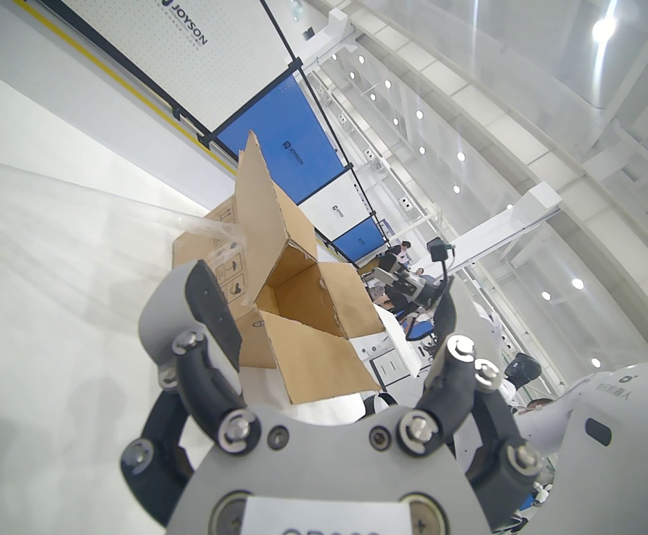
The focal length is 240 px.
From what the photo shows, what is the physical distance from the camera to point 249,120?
232.4 centimetres

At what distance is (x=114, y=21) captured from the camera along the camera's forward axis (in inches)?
54.45

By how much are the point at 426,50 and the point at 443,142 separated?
2.207 m

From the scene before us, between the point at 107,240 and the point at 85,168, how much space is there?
0.141m

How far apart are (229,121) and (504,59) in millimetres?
5482

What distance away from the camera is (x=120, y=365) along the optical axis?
27.6cm

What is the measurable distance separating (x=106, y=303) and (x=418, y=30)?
8.003 meters

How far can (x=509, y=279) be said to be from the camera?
653.5 cm

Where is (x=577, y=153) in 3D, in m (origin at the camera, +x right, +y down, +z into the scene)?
(4.677, -2.161, 4.188)

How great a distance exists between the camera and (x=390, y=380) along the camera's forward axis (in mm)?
3065

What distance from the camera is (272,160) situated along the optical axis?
2795 mm

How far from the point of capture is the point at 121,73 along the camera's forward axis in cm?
161.2

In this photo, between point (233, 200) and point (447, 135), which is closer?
point (233, 200)

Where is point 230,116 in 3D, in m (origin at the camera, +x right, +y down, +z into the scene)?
(-0.949, -1.426, 2.221)

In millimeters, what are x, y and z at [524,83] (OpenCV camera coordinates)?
(3731, -3553, 4280)

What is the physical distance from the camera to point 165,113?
192.6cm

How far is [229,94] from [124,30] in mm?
799

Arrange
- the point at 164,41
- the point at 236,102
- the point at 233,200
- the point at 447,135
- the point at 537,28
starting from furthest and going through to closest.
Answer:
the point at 447,135 > the point at 537,28 > the point at 236,102 > the point at 164,41 > the point at 233,200

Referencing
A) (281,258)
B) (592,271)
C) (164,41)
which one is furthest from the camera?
(592,271)

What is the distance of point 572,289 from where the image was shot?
16.397 ft

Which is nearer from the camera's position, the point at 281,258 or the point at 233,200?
the point at 233,200

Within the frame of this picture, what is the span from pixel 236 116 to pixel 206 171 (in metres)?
0.647

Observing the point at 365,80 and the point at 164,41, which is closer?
the point at 164,41
